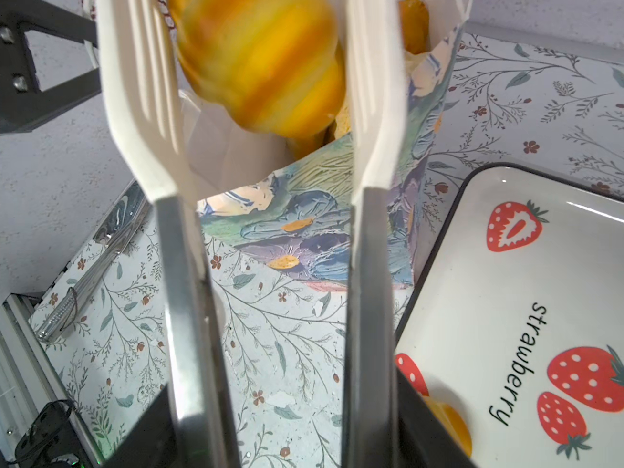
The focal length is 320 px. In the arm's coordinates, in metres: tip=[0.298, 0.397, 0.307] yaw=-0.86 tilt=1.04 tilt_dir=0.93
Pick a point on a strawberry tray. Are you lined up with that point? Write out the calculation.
Strawberry tray: at (573, 331)
Where the gripper would land if lowered straight down: (383, 385)
Error right in the image ≈ 0.175 m
Error up in the image ≈ 0.036 m
Image right, in the arm's axes = (cos(yaw), sin(yaw)) = (cos(-0.86), sin(-0.86)) = (0.652, -0.758)
Image up, in the arm's axes = (-sin(yaw), cos(yaw)) = (0.758, 0.652)
Move = error right × image right + error up × image up = 0.175 × (0.652, -0.758) + 0.036 × (0.758, 0.652) = (0.141, -0.109) m
New position = tip + move = (0.298, 0.397) + (0.141, -0.109) = (0.439, 0.288) m
Length of the move = √(0.141² + (-0.109)²) = 0.178 m
Lined up (within 0.02 m)? 0.178 ≥ 0.02, so no
